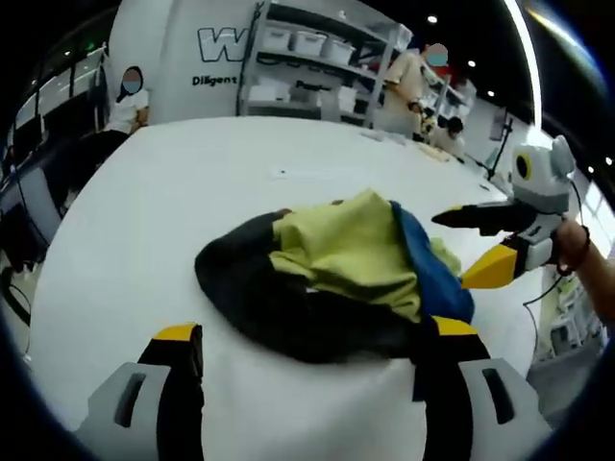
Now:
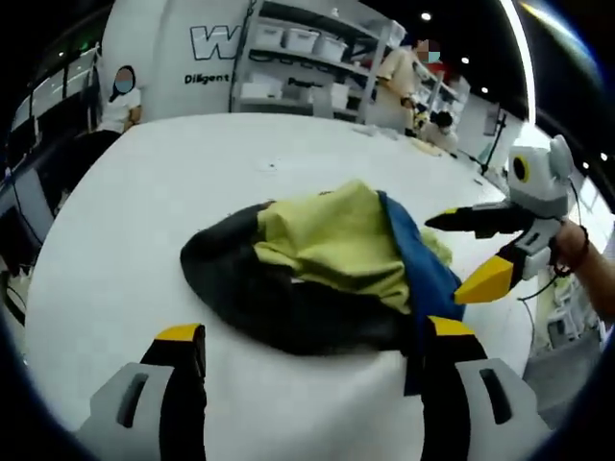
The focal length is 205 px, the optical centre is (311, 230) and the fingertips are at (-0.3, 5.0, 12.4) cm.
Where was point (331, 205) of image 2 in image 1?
[344, 215]
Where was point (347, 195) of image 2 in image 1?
[360, 206]
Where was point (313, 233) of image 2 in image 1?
[328, 244]
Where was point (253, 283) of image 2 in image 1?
[265, 292]
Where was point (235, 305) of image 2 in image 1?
[245, 313]
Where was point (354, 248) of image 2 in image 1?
[367, 258]
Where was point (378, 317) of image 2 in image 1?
[390, 326]
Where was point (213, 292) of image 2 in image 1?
[226, 300]
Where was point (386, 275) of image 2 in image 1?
[399, 285]
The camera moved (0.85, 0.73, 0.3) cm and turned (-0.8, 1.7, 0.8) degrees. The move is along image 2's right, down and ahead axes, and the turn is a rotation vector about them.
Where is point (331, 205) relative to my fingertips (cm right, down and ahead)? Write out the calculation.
Match in image 1: (344, 215)
Lens distortion: small
Corrected for the turn = (344, 215) rotated by (0.8, -1.7, -0.8) degrees = (338, 212)
Disparity in x = 338 - 331 = 7 px, too small to triangulate
Depth by eye ≈ 21.2 cm
Right of the camera = (x - centre x) · depth / focal length = (331 - 311) · 21.2 / 205 = 2.1 cm
Down from the camera = (y - centre y) · depth / focal length = (205 - 230) · 21.2 / 205 = -2.6 cm
From the fingertips = (right, down, depth) - fingertips = (2.1, -2.6, 21.2) - (-0.3, 5.0, 12.4) = (2.4, -7.6, 8.8) cm
Is that point where the fingertips would close? no
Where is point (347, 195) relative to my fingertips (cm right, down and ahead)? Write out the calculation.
Match in image 1: (360, 206)
Lens distortion: small
Corrected for the turn = (360, 206) rotated by (0.8, -1.7, -0.8) degrees = (353, 203)
Disparity in y = 203 - 195 = 8 px, too small to triangulate
Depth by eye ≈ 22.0 cm
Right of the camera = (x - centre x) · depth / focal length = (347 - 311) · 22.0 / 205 = 3.9 cm
Down from the camera = (y - centre y) · depth / focal length = (195 - 230) · 22.0 / 205 = -3.8 cm
From the fingertips = (right, down, depth) - fingertips = (3.9, -3.8, 22.0) - (-0.3, 5.0, 12.4) = (4.2, -8.8, 9.6) cm
Is that point where the fingertips would close? no
